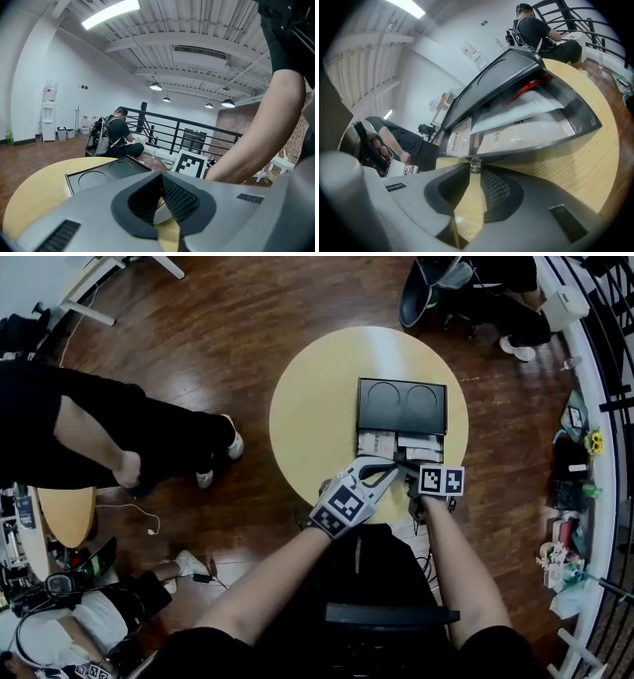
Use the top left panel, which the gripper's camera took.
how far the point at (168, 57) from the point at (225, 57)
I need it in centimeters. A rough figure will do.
266 centimeters
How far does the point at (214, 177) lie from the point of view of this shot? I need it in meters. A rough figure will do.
0.15 meters
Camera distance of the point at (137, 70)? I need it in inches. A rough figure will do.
206 inches
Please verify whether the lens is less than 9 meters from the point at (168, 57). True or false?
True
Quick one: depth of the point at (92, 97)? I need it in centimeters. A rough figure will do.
352 centimeters
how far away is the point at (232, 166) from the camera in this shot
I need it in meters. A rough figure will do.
0.13 meters
